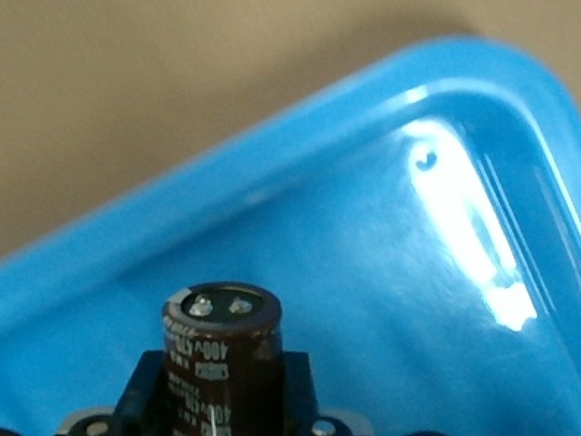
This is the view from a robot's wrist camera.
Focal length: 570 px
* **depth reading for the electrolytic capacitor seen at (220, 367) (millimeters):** 135
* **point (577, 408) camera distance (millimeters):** 216
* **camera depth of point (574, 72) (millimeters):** 183
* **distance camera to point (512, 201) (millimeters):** 187
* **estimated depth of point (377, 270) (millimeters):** 202
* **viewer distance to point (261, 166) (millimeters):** 161
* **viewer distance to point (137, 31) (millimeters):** 181
